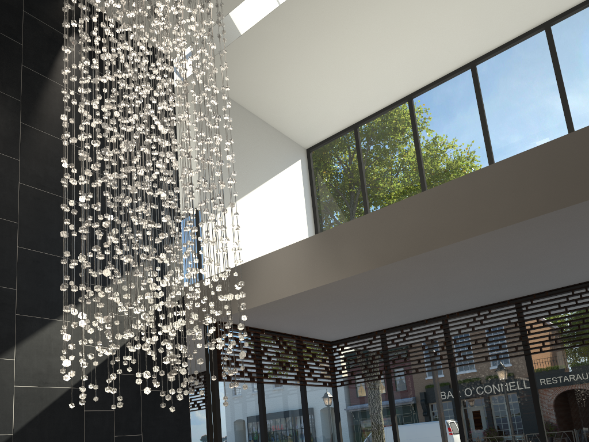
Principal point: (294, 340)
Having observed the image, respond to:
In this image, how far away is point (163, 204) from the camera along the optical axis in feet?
12.1

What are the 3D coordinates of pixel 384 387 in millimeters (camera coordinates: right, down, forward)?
(1195, 621, 6583)

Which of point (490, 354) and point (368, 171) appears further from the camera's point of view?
point (368, 171)

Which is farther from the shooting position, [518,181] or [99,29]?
[99,29]

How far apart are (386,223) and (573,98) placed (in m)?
3.20

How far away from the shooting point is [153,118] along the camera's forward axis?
3949mm

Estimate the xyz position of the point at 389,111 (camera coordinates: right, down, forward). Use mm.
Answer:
(1333, -3214, 6987)

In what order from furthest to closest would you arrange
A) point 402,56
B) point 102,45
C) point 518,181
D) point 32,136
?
point 402,56 → point 102,45 → point 32,136 → point 518,181

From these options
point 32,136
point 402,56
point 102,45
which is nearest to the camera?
point 32,136

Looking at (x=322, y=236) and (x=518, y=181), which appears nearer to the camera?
(x=518, y=181)

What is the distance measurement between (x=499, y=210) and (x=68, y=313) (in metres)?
3.51

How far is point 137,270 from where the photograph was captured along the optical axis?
3676 millimetres

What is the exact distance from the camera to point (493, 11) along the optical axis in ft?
18.2

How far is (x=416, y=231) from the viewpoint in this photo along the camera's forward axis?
13.0ft

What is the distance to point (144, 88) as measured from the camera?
3.22 metres

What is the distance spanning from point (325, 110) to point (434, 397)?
4216 millimetres

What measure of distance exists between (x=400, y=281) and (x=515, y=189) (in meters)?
1.33

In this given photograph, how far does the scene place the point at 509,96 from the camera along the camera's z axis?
596 cm

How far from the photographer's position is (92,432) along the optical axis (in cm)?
413

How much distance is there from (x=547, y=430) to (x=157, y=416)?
4064mm

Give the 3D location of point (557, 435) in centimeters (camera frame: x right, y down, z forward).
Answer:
(279, 101, 526)

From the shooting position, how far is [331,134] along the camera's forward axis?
751cm

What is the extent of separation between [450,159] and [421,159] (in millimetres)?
406
